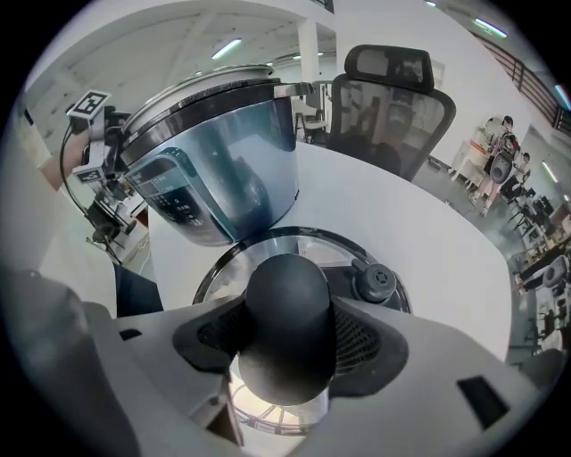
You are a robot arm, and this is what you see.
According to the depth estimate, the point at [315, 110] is 171.1 cm from the camera.
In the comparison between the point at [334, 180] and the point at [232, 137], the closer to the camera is the point at [232, 137].
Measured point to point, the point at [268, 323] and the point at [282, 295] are 2.3 cm apart.
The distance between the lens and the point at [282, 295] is 9.2 cm.
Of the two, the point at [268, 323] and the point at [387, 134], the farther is the point at [387, 134].
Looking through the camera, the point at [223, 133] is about 8.6 cm away.
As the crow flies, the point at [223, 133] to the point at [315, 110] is 249.5 cm.
